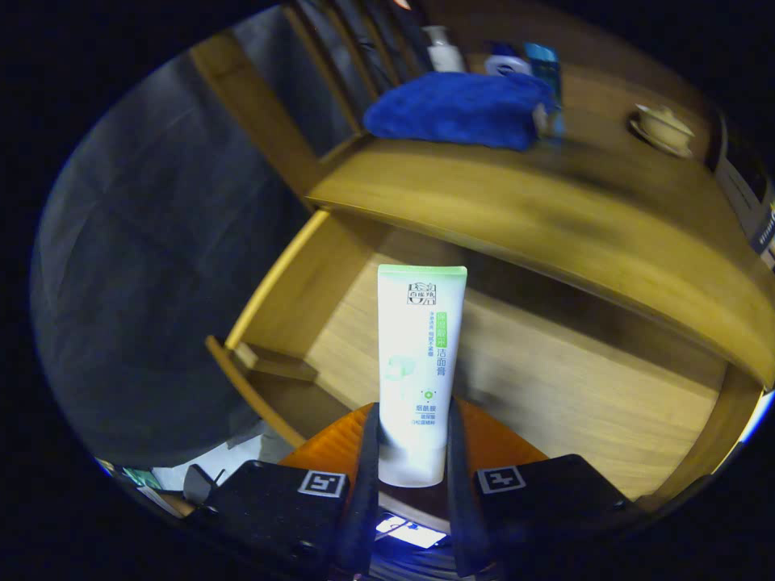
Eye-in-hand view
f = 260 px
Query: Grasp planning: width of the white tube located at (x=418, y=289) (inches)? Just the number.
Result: 1.3
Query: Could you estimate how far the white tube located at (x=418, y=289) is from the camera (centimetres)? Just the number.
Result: 11.0
